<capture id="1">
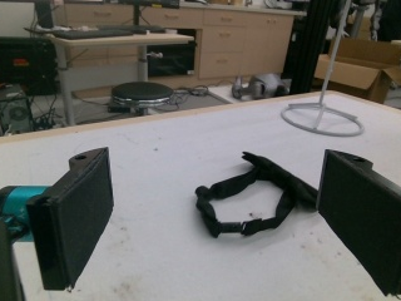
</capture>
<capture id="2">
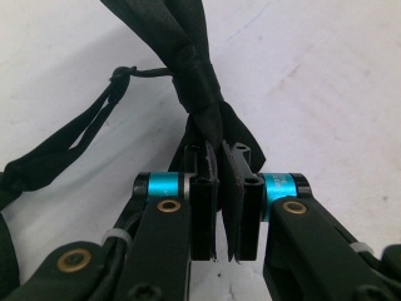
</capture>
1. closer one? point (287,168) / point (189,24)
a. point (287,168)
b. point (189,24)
b
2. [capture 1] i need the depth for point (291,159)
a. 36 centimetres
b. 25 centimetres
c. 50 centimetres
a
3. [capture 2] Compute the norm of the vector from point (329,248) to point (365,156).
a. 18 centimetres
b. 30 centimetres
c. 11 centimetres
c
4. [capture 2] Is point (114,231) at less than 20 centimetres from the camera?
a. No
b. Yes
b
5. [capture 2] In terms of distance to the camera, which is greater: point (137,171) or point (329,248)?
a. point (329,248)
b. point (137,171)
b
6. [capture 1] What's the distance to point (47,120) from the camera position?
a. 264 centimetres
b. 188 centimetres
b
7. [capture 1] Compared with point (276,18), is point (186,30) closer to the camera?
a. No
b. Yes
b
